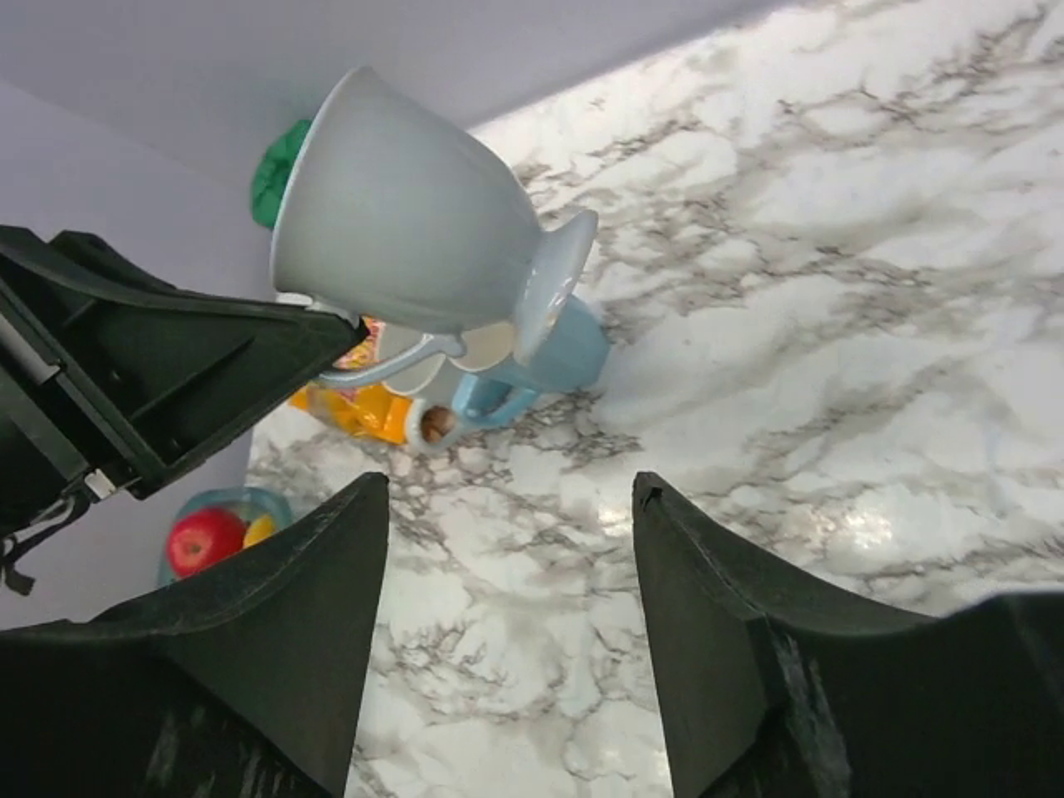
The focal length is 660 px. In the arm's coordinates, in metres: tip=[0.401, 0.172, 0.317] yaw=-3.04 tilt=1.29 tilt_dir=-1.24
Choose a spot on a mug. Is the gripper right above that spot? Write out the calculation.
Mug: pixel (408, 228)
Going straight down, the gripper lands at: (850, 571)
Error right in the image ≈ -0.045 m
Error up in the image ≈ 0.091 m
Image right, in the arm's axes = (cos(yaw), sin(yaw)) = (cos(-3.04), sin(-3.04)) = (-0.995, -0.101)
Image up, in the arm's axes = (-sin(yaw), cos(yaw)) = (0.101, -0.995)
Move = error right × image right + error up × image up = -0.045 × (-0.995, -0.101) + 0.091 × (0.101, -0.995) = (0.054, -0.086) m
Goal = tip + move = (0.401, 0.172) + (0.054, -0.086) = (0.455, 0.086) m
Distance to move = √(0.054² + (-0.086)²) = 0.102 m
Lined up (within 0.02 m)? 0.102 ≥ 0.02, so no
